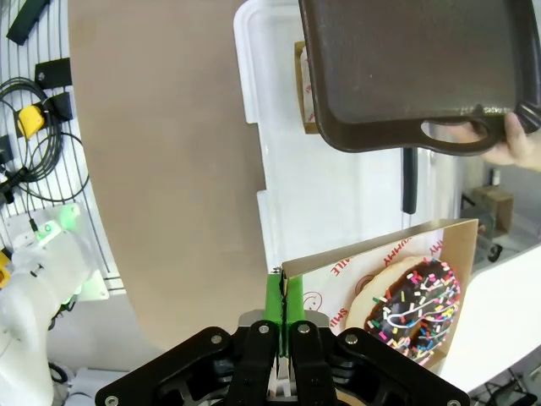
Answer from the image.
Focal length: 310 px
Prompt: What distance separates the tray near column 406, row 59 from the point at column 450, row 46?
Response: Estimated: 5.7 cm.

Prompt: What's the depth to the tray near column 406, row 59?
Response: I'd estimate 22.1 cm.

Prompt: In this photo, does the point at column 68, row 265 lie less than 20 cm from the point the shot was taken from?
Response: no

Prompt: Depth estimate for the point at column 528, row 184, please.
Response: 157.5 cm, roughly.

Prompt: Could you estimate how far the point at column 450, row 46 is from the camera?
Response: It's about 22.1 cm away.

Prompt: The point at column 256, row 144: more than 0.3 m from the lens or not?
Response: yes

